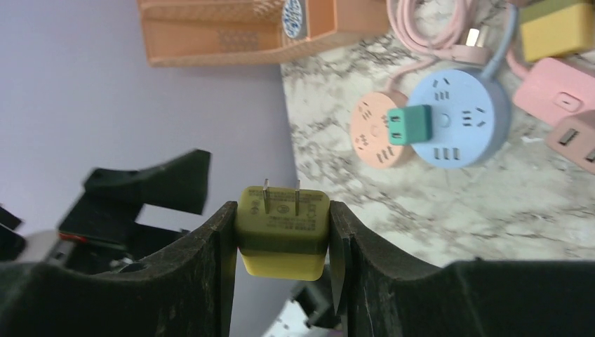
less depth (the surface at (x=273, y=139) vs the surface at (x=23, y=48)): the surface at (x=23, y=48)
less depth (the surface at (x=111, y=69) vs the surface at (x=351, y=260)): the surface at (x=351, y=260)
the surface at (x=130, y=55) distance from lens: 584 millimetres
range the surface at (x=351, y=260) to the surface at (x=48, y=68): 664 millimetres
